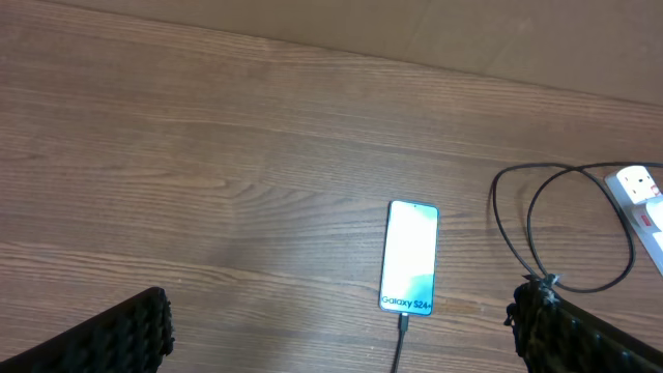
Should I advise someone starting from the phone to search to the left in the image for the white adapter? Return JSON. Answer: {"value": "no"}
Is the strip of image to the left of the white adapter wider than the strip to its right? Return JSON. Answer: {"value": "yes"}
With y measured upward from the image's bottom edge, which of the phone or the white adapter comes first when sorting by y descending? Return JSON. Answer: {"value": "the white adapter"}
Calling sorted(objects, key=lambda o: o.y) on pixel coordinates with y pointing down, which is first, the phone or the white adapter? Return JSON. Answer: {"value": "the white adapter"}
